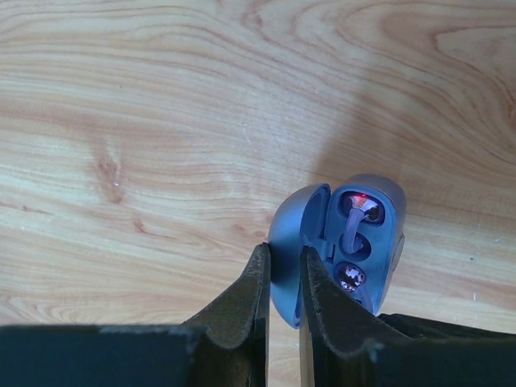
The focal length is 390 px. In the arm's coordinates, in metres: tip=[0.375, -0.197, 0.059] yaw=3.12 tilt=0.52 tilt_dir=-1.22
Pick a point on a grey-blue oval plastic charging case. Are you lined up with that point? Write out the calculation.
Grey-blue oval plastic charging case: pixel (308, 224)
Where the gripper would land: (306, 209)
Error right in the picture ≈ 0.009 m
Error up in the picture ≈ 0.016 m, after correcting for the viewing angle (in raw pixels, the point is below the landing spot)
Picture right, in the arm's axes = (cos(yaw), sin(yaw)) = (cos(3.12), sin(3.12)) = (-1.000, 0.022)
Picture up, in the arm's axes = (-sin(yaw), cos(yaw)) = (-0.022, -1.000)
Move = error right × picture right + error up × picture up = 0.009 × (-1.000, 0.022) + 0.016 × (-0.022, -1.000) = (-0.009, -0.016) m
Goal = tip + move = (0.375, -0.197) + (-0.009, -0.016) = (0.366, -0.213) m
Distance to move = √((-0.009)² + (-0.016)²) = 0.018 m
Lined up (within 0.02 m)? 0.018 < 0.02, so yes
